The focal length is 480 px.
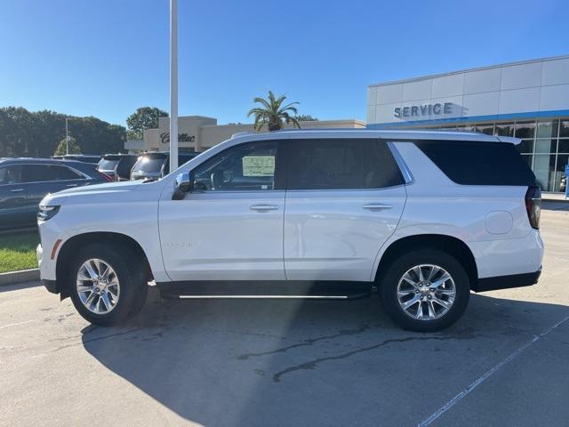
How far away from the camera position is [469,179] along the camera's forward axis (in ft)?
15.3

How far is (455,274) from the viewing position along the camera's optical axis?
4.62 m

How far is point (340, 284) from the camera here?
185 inches

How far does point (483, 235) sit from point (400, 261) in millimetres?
824

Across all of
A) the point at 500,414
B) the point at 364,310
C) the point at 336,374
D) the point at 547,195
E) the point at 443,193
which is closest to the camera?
the point at 500,414

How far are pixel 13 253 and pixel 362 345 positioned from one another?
622cm

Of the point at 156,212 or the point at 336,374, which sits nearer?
the point at 336,374

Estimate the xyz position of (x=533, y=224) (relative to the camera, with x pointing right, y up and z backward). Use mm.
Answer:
(2420, -108, -4617)

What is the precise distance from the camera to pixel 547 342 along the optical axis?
453 centimetres

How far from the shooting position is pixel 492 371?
389 centimetres

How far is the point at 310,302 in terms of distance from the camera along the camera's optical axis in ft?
19.0

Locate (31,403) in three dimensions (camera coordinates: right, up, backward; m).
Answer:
(-1.80, -1.35, -3.38)

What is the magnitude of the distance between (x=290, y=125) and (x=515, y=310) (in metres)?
39.2

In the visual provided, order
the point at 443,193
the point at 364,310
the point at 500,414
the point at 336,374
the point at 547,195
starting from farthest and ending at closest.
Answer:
the point at 547,195
the point at 364,310
the point at 443,193
the point at 336,374
the point at 500,414

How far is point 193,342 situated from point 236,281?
0.70 metres

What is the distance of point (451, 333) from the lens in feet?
15.6

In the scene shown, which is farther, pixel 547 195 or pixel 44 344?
pixel 547 195

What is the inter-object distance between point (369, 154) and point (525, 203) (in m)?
1.57

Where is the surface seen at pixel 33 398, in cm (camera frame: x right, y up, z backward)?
(-182, -134, -345)

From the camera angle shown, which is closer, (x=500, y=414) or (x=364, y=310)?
(x=500, y=414)

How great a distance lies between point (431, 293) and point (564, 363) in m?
1.23

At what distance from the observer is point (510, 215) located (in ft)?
15.0

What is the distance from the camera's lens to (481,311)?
18.0 feet
